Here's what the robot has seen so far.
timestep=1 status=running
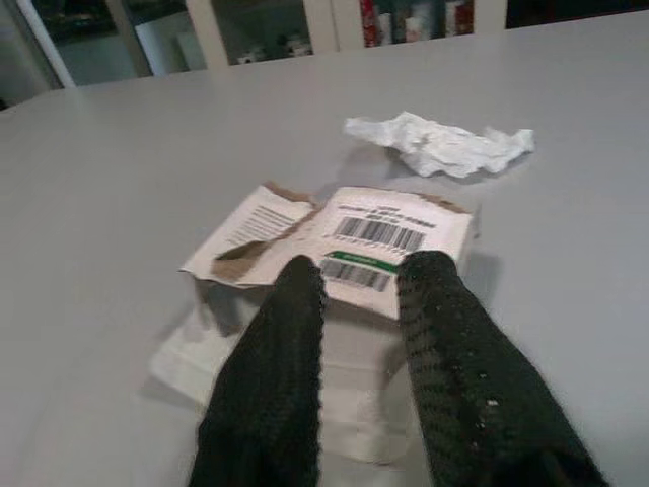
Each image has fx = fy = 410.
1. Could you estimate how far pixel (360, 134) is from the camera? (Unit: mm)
It's about 235 millimeters away.
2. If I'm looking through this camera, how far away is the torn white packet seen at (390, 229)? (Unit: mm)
About 160 millimeters.
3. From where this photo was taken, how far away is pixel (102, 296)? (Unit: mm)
Depth: 208 millimeters.
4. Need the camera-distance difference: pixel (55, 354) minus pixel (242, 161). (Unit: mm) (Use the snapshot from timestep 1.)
Estimated -136 millimeters.
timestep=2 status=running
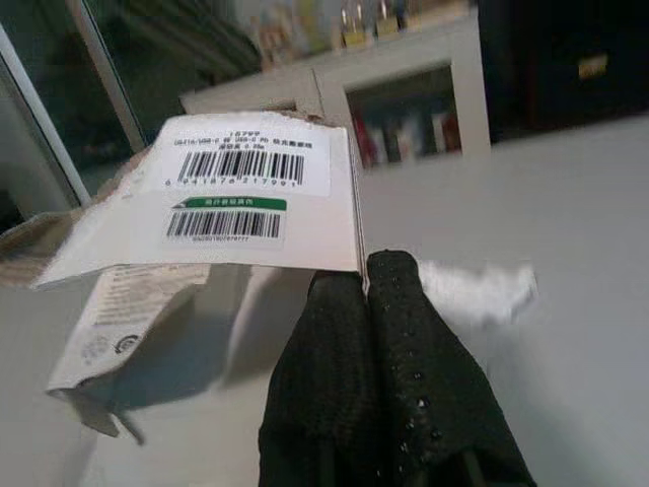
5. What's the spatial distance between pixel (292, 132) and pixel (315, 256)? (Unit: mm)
Just about 51 millimeters.
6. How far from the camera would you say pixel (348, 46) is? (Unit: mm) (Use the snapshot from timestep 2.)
Close to 1153 millimeters.
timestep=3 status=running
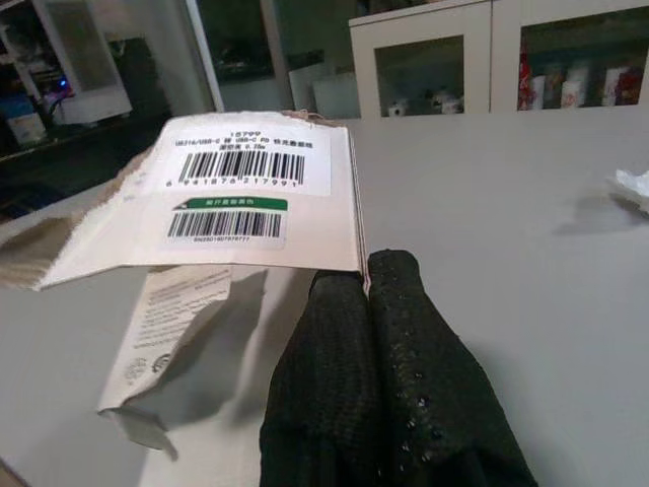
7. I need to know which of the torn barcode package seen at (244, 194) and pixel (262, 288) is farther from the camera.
Looks like pixel (262, 288).
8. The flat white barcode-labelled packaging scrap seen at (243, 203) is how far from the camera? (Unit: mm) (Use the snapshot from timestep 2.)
Maybe 108 millimeters.
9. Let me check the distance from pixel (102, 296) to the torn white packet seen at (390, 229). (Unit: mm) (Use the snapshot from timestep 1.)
Around 150 millimeters, point to point.
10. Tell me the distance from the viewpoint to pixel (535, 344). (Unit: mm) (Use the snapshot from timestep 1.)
Depth: 140 millimeters.
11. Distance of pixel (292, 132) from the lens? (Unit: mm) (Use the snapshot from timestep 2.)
131 millimeters or so.
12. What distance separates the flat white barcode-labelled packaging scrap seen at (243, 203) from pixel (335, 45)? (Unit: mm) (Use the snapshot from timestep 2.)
It comes to 1196 millimeters.
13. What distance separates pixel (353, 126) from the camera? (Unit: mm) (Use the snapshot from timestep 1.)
The depth is 234 millimeters.
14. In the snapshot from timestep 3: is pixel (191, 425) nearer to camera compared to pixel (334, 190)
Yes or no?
no
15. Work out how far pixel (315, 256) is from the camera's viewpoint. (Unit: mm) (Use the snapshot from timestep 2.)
Somewhere near 98 millimeters.
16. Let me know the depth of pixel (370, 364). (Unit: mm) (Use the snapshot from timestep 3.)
Somewhere near 65 millimeters.
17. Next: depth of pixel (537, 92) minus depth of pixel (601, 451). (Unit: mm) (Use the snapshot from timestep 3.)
Around 861 millimeters deeper.
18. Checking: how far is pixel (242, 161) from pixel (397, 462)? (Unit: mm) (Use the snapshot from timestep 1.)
It's about 250 millimeters.
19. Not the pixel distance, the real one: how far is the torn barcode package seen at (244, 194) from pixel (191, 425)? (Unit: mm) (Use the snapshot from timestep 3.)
Roughly 129 millimeters.
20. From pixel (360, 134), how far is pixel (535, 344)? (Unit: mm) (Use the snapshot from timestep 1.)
Roughly 145 millimeters in a straight line.
